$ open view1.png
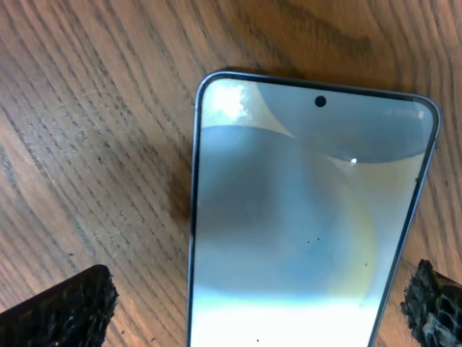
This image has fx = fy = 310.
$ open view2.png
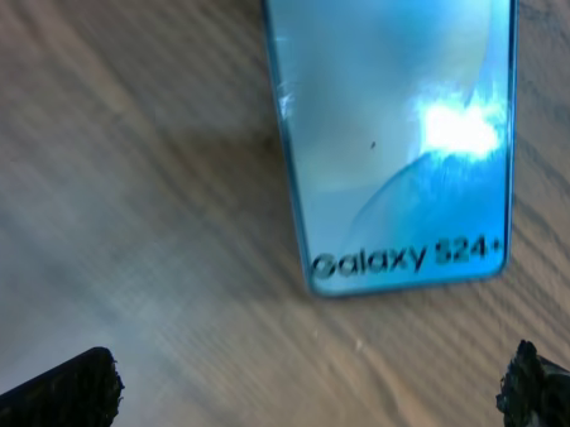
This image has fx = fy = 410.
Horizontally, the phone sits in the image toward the right.
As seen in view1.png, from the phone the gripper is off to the left.
